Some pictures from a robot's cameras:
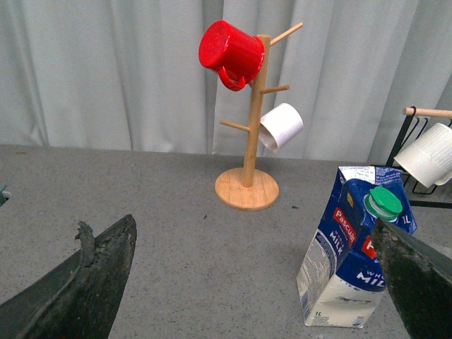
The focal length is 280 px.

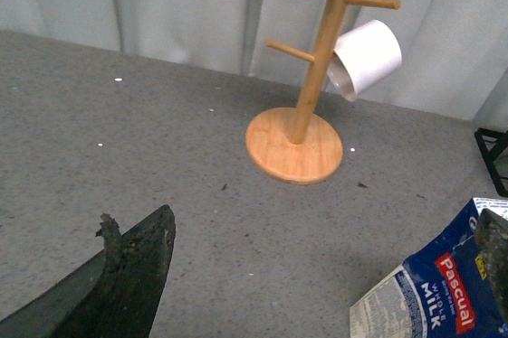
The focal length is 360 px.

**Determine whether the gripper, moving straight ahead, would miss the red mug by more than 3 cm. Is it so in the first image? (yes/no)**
no

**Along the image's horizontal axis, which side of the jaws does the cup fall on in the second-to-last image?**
right

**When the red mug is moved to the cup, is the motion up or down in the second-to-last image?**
down

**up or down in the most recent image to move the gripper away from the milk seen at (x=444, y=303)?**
up

